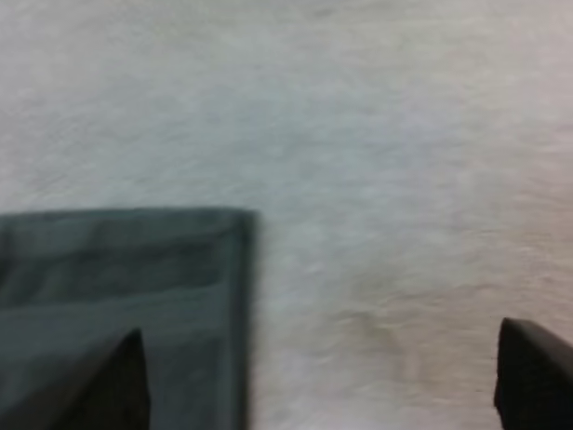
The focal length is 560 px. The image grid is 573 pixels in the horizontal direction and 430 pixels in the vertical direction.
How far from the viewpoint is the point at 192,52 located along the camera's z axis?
0.331 m

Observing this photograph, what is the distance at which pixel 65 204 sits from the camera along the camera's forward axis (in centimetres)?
31.9

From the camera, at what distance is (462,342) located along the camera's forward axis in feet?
0.878

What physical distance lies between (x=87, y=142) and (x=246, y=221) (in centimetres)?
10.6

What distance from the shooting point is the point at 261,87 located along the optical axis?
1.044ft

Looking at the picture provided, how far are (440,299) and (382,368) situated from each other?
0.043 m

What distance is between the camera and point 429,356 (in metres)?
0.268

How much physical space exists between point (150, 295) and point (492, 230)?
0.177m

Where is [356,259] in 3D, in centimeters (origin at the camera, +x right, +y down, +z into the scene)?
(3.5, 2.2, 28.6)

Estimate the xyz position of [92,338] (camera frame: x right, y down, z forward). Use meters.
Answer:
(-0.100, 0.064, 0.295)

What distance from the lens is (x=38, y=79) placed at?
0.344 metres

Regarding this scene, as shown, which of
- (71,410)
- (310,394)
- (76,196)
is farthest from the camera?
(76,196)

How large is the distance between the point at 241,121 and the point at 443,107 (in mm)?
108

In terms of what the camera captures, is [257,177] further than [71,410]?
Yes

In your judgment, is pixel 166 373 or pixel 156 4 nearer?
pixel 166 373

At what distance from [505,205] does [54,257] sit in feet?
0.780

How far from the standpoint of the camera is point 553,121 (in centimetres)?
28.7

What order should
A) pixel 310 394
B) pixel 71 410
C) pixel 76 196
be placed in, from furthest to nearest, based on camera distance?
pixel 76 196 > pixel 310 394 > pixel 71 410

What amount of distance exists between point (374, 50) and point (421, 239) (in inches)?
4.27

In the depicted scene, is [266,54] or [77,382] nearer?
[77,382]

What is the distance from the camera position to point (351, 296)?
281mm

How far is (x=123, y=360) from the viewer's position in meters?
0.094

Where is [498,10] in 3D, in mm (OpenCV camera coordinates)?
(113, -109, 307)
